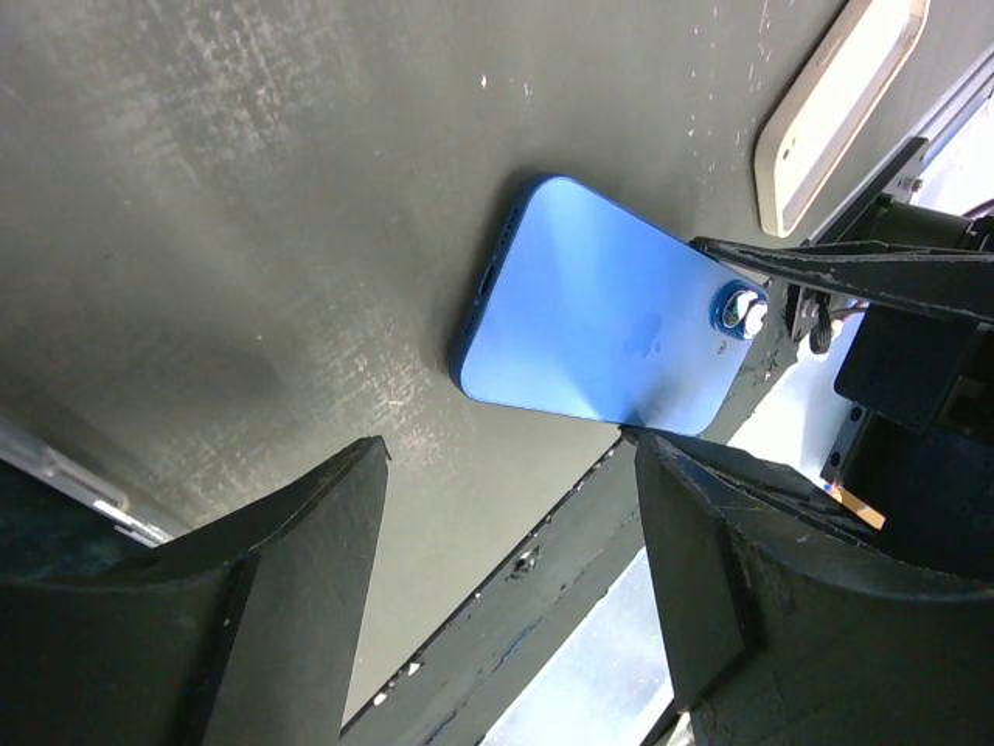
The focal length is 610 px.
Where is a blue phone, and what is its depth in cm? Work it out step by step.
Pixel: (587, 325)
Opposite edges: (572, 416), (651, 225)
Span in the image = √((651 - 572)² + (416 - 225)²) = 207 px
Actual span ≈ 7.0 cm
Distance from the camera = focal length × actual span / span in the image = 610 × 7.0 / 207 = 20.6 cm
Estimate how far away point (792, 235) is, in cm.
35.8
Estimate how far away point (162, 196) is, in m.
0.109
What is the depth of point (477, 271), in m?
0.171
